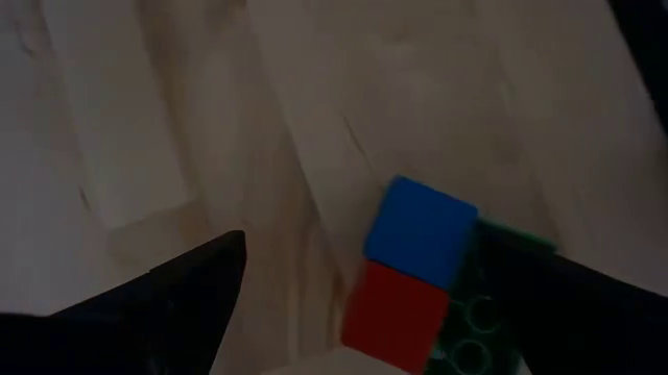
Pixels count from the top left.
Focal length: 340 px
Between the red block at [398, 306] and the small blue block at [425, 220], how far is it in millimeters? Reply in plain English.
Answer: The small blue block at [425, 220] and the red block at [398, 306] are 29 millimeters apart.
What's the range from the camera to the red block at [398, 306] in millimeters? Reply in plain English.
Answer: The camera depth at the red block at [398, 306] is 108 millimeters.
Before the grasp: does the small blue block at [425, 220] fit within a 14 millimeters grip aperture? Yes or no?
Answer: no
